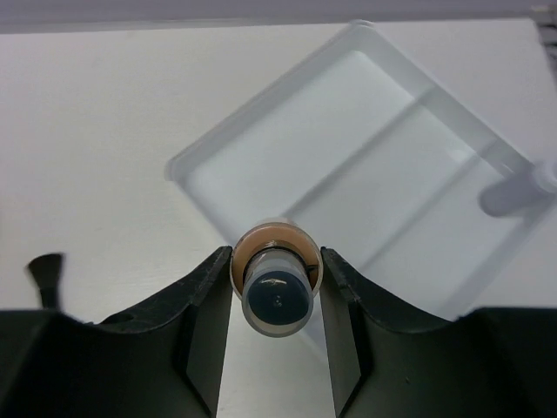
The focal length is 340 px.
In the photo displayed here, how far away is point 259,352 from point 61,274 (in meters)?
0.199

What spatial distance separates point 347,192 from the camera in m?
0.346

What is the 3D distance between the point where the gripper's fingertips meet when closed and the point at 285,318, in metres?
0.048

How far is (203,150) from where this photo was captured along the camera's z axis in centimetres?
35.7

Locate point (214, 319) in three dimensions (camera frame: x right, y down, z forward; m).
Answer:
(-0.019, 0.034, 0.106)

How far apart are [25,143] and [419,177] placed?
41.5 centimetres

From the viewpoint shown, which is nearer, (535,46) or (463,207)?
(463,207)

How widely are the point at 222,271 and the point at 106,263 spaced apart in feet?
0.821

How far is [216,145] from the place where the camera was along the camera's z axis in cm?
35.8

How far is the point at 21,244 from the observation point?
1.072 ft

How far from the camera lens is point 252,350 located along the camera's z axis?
30.4 cm

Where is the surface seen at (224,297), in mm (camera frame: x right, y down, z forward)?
(-19, 33, 126)

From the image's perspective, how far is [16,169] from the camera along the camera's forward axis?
350 millimetres

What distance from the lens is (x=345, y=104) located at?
377mm

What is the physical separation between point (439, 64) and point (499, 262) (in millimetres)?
235

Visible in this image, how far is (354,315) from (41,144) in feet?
1.303

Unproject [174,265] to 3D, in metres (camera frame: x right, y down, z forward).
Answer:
(-0.096, 0.055, 0.325)

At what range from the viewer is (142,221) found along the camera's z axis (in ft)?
1.105

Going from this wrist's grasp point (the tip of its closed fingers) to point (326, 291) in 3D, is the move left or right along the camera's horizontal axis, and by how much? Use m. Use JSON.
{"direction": "right", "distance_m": 0.019}

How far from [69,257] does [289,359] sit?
0.747 ft

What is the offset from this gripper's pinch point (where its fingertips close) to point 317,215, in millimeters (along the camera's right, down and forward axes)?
(41, -13, 189)

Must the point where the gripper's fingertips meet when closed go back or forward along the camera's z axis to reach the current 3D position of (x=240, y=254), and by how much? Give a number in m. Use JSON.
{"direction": "back", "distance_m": 0.022}

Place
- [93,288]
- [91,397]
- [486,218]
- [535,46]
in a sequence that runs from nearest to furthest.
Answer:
1. [91,397]
2. [93,288]
3. [486,218]
4. [535,46]

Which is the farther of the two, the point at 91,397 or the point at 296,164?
the point at 296,164

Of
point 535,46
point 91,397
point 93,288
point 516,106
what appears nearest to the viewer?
point 91,397

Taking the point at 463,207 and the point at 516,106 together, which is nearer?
the point at 463,207

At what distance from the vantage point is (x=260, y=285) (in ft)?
0.331
